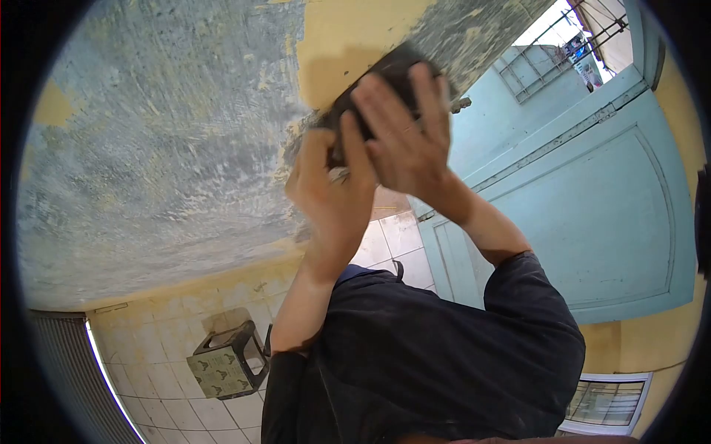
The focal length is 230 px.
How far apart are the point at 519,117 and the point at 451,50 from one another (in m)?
1.103

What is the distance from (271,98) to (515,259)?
407 millimetres

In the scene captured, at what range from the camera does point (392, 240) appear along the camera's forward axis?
167.2 cm

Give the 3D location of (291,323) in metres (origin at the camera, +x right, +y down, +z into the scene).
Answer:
(-0.102, 0.141, 0.285)

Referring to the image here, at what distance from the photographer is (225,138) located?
0.171 m

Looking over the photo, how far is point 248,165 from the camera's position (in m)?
0.233

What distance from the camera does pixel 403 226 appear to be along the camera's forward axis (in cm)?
172.3

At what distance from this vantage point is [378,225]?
1649mm

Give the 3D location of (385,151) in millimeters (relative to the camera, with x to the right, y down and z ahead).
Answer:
(20, -69, 214)

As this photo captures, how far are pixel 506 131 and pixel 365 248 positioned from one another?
1.192m

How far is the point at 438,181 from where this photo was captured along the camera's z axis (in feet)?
0.872

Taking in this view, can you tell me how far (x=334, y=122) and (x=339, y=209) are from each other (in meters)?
0.083

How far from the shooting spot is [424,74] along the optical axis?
16.2cm

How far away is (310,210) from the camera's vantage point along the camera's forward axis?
198 millimetres

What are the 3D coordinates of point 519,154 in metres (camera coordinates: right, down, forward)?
(0.744, -0.329, 0.874)

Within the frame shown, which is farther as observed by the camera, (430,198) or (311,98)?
(430,198)

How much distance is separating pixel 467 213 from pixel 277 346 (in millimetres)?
350

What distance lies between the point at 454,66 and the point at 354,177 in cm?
15.0

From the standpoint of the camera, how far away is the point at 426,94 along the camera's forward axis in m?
0.176
